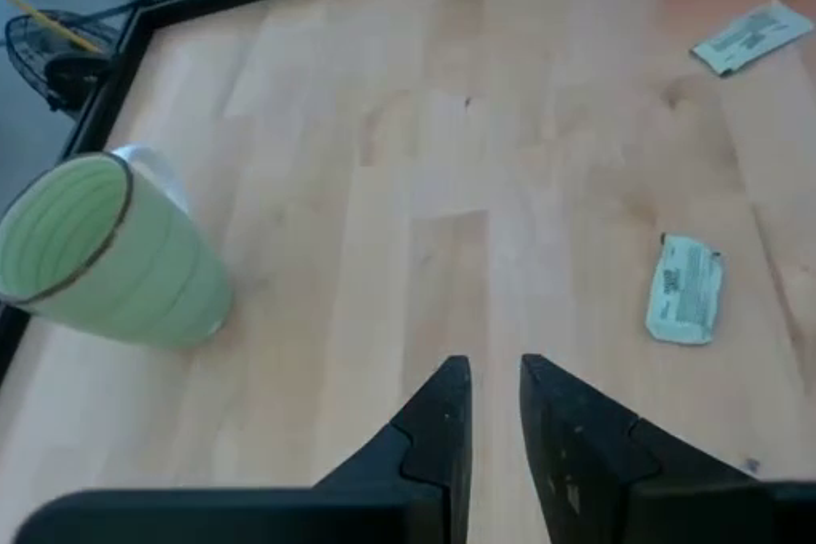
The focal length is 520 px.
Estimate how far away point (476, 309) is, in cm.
28.4
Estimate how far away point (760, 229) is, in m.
0.259
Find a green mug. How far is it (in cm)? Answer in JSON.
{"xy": [103, 260], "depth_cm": 23.6}
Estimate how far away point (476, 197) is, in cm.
31.8
